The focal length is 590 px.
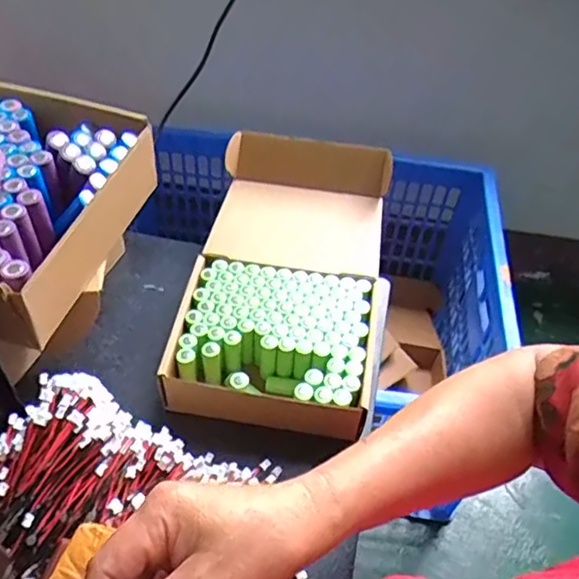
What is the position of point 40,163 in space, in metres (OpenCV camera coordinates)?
(-0.202, -0.103, 0.478)

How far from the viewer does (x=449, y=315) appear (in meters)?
1.376

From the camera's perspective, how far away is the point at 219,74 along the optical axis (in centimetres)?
163.3

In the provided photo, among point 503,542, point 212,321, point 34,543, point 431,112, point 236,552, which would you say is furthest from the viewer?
point 503,542

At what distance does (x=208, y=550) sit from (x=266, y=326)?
0.802ft

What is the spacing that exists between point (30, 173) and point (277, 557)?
354 mm

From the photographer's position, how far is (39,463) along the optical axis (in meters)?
0.395

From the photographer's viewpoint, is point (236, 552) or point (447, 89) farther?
point (447, 89)

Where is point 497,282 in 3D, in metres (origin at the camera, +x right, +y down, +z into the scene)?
(0.384, -0.013, 1.084)

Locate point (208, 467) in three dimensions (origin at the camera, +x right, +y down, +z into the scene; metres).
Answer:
(-0.060, 0.132, 0.436)

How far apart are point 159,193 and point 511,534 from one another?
1140 millimetres

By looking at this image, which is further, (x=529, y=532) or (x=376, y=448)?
(x=529, y=532)

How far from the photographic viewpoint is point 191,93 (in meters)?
1.751

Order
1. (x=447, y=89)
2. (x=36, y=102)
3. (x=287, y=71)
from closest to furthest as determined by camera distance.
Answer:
(x=36, y=102)
(x=447, y=89)
(x=287, y=71)

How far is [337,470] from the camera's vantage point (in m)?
0.301

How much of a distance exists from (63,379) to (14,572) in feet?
0.408

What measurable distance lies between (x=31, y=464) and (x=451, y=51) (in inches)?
25.83

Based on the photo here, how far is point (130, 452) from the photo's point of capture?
0.409 m

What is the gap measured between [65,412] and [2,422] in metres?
0.043

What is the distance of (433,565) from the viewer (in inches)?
44.82

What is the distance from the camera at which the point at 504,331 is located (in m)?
1.053

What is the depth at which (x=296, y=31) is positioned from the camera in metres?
1.295

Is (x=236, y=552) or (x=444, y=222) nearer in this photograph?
(x=236, y=552)
